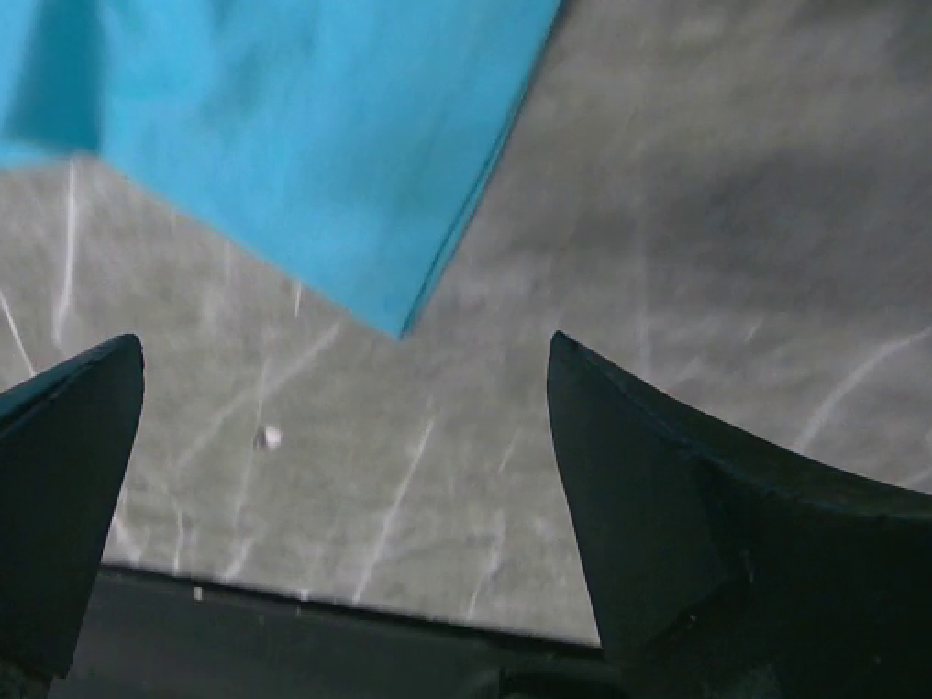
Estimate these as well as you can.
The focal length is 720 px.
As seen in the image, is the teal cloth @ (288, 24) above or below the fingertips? Above.
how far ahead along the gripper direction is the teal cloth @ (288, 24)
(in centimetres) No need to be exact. ~8 cm.
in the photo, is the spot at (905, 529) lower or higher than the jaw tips Lower.
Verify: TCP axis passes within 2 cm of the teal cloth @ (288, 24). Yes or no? No.
